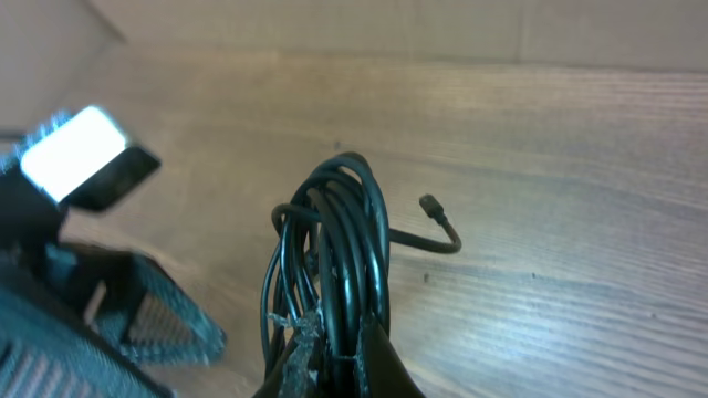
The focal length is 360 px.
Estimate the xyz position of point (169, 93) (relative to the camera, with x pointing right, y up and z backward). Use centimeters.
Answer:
(-33.2, 19.0, -65.4)

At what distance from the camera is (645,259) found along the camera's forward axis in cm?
31.1

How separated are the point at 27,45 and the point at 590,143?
3.249ft

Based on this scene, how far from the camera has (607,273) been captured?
0.314 metres

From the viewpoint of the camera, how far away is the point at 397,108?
473mm

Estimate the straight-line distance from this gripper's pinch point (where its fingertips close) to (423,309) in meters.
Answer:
0.272

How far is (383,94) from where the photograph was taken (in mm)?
493

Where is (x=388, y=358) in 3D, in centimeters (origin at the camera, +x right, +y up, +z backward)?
(0.7, -3.0, -6.7)

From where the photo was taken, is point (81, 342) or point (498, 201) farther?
point (498, 201)

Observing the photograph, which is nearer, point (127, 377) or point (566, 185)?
point (127, 377)

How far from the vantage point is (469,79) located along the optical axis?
461mm

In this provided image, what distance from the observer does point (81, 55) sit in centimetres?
79.3

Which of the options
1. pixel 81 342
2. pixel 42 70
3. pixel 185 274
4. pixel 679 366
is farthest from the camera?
pixel 42 70

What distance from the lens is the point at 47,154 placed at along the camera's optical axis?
15.3 cm

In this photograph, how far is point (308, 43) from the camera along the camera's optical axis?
0.576 metres

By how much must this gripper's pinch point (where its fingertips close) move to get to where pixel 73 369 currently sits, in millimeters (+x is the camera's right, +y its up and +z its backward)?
(-90, -21, -21)

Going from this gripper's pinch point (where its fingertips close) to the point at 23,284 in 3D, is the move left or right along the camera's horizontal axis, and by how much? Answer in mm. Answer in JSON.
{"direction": "left", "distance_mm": 104}

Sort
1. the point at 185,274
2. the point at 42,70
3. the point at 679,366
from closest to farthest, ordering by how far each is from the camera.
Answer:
the point at 679,366 → the point at 185,274 → the point at 42,70

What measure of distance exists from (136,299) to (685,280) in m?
0.414

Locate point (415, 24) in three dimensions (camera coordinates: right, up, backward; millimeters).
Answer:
(84, 225, -466)

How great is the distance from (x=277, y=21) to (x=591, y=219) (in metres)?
0.504

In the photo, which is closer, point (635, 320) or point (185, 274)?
point (635, 320)

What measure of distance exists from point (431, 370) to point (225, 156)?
39.7cm

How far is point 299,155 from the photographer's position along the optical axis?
1.599 ft

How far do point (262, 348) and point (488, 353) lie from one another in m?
0.221

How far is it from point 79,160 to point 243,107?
0.437 meters

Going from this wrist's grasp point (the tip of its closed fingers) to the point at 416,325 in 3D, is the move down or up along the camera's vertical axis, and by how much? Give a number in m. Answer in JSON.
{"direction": "down", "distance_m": 0.088}
